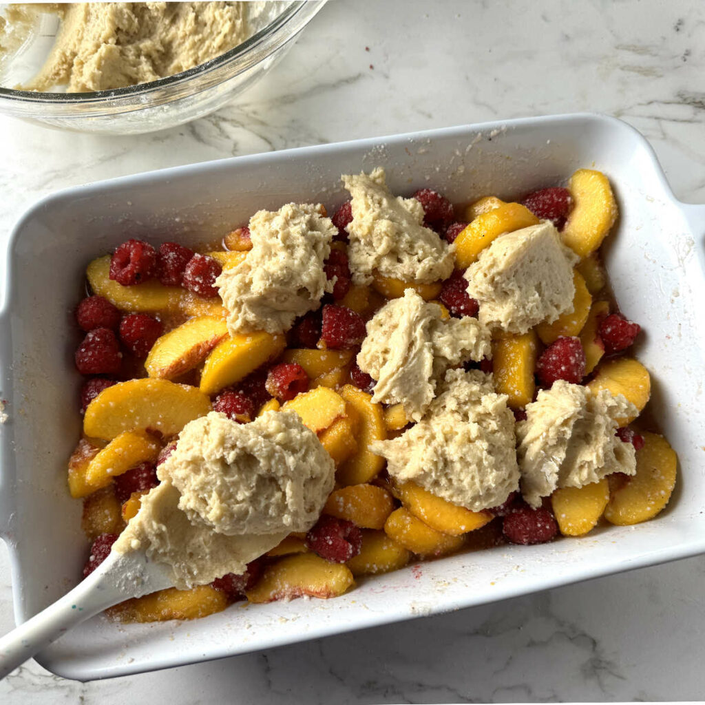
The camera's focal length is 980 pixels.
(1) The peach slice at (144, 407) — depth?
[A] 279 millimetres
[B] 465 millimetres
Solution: [B]
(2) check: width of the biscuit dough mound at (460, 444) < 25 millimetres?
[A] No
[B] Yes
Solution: [A]
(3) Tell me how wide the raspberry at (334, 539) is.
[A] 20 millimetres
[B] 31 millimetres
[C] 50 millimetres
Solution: [A]
